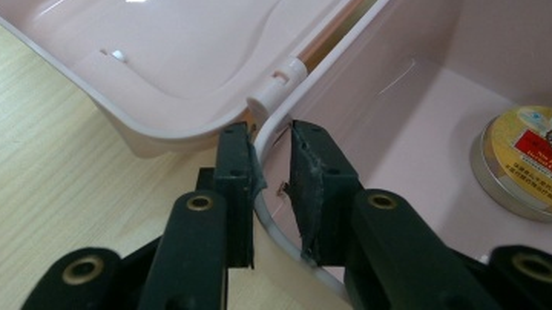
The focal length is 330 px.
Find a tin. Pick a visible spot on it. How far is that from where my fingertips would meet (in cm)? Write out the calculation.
Where the fingertips would meet: at (272, 148), depth ≈ 11.4 cm
Tin: at (528, 160), depth ≈ 20.3 cm
Ahead = object depth − fingertip depth = 20.3 − 11.4 = 8.9 cm
Right of the fingertips ≈ 16.5 cm
Down from the fingertips ≈ 1.4 cm
Straight-line distance = √(ahead² + right² + down²) = √(8.9² + 16.5² + 1.4²) = 18.8 cm
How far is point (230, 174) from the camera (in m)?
0.078
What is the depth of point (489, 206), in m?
0.213
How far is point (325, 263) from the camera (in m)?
0.080
